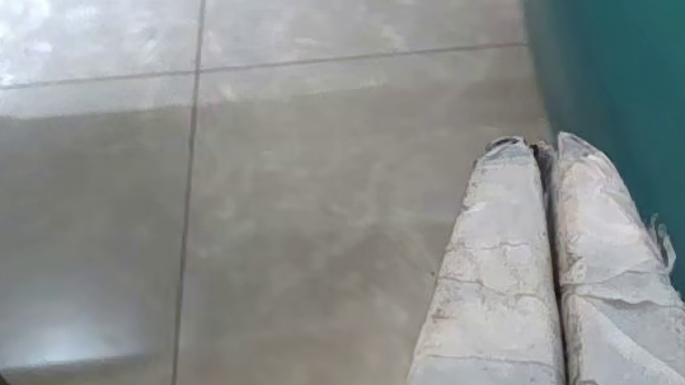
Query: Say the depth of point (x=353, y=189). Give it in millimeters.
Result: Maybe 1039 millimeters.
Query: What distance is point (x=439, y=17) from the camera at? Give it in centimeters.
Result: Roughly 125.2 centimeters from the viewpoint.
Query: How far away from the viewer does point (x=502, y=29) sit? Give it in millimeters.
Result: 1229 millimeters, roughly.
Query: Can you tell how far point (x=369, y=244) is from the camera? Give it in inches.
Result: Looks like 38.7 inches.
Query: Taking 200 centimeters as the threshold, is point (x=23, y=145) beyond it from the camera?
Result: no
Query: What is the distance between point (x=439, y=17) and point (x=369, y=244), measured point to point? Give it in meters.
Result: I'd say 0.439 meters.
